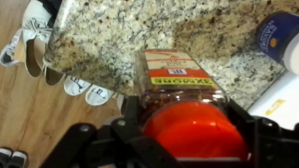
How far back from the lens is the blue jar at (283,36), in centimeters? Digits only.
29.7
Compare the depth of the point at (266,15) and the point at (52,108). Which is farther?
point at (52,108)
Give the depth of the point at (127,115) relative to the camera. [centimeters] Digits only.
13.4
